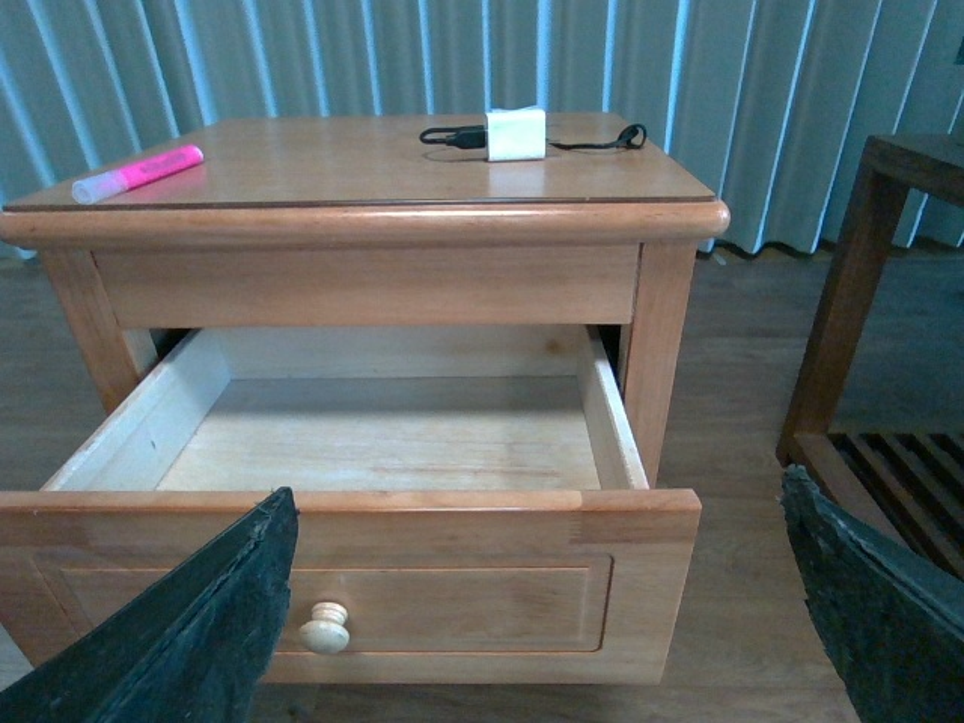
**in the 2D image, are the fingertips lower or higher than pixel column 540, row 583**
The fingertips are higher in the 2D image.

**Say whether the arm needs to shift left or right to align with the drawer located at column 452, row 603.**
Left for the drawer located at column 452, row 603.

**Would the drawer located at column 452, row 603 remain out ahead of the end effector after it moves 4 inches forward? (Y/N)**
Y.

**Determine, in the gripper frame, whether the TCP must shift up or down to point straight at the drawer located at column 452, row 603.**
It's down in the gripper's frame.

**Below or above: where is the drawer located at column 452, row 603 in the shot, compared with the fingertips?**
The drawer located at column 452, row 603 appears below the fingertips in the shot.

